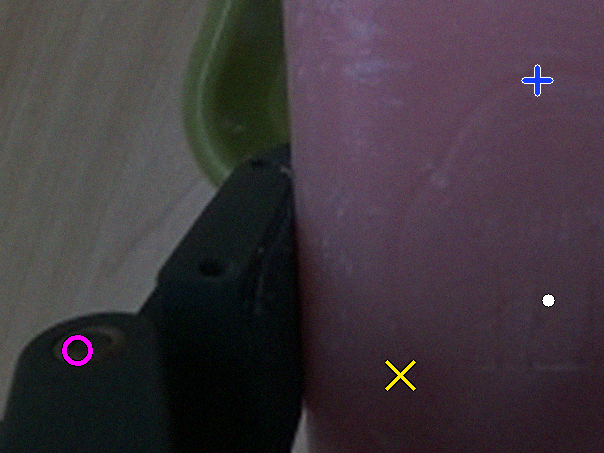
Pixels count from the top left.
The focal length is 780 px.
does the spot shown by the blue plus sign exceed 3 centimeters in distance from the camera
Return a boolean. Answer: true
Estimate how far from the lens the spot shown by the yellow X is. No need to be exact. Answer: roughly 7 centimeters
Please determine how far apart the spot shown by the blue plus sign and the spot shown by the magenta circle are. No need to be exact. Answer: roughly 5 centimeters
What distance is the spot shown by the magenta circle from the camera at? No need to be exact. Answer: roughly 7 centimeters
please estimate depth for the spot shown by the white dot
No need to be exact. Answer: roughly 7 centimeters
